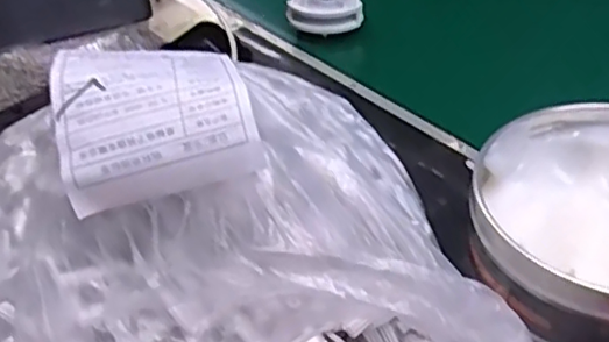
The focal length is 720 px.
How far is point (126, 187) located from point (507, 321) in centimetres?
14.8

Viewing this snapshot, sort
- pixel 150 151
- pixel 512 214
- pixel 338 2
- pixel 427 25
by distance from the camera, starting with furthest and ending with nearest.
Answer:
pixel 427 25 > pixel 338 2 > pixel 512 214 > pixel 150 151

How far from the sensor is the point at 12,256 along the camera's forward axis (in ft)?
0.99

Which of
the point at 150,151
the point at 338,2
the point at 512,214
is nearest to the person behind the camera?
the point at 150,151

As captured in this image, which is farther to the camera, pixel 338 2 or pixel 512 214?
pixel 338 2

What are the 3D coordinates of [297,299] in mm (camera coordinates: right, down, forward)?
(-3, 51, 285)

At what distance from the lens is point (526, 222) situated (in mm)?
331

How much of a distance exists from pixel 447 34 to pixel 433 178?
0.62 metres

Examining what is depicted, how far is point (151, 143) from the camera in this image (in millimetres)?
271

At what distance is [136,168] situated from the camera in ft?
0.89

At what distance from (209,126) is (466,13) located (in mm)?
811

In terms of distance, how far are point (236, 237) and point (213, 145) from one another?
0.115 feet

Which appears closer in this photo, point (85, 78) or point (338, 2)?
point (85, 78)

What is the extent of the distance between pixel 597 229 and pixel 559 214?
1.9 centimetres

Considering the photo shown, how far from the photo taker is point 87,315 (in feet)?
0.91

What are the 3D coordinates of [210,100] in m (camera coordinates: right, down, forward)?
(-0.035, -0.027, 0.276)

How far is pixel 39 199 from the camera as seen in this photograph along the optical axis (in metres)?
0.29

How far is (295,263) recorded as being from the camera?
0.26 meters

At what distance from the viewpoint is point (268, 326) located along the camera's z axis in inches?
11.36

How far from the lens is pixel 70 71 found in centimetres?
29.2

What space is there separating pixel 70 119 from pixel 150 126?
0.03m

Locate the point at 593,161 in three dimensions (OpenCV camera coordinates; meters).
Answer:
(0.144, -0.005, 0.348)

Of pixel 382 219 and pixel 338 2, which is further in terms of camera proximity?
pixel 338 2
